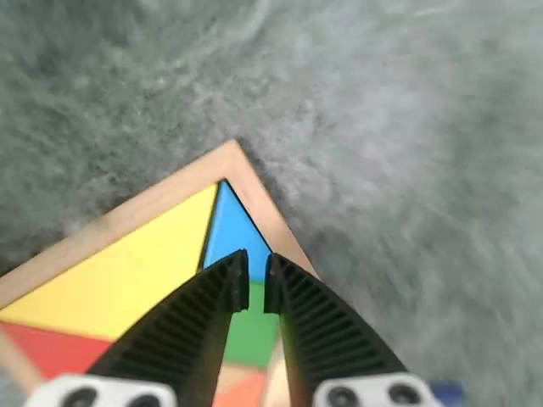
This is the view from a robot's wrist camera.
What's the camera depth reading for the surface at (210, 64)? Answer: 138 millimeters
Looking at this photo, what's the depth of the square wooden tray @ (152, 204)? Answer: 141 millimeters
Range to the large yellow triangle @ (126, 270)? Answer: 144 millimeters
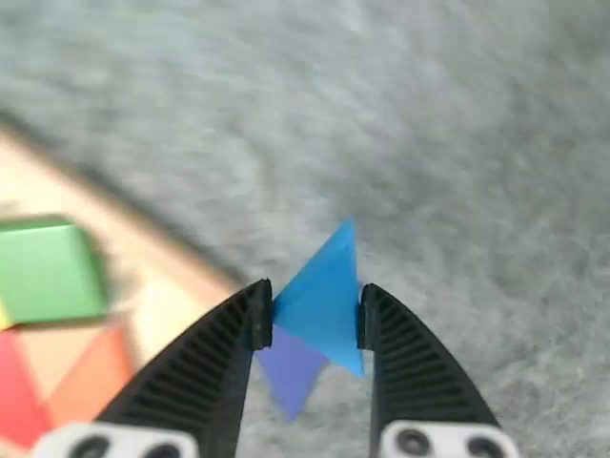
What's the camera depth reading for the light blue triangle @ (318, 297)? Answer: 120 millimeters
Looking at this photo, what's the depth of the surface at (519, 33)? Answer: 138 millimeters
Range to the surface at (194, 219)? Answer: 155 millimeters
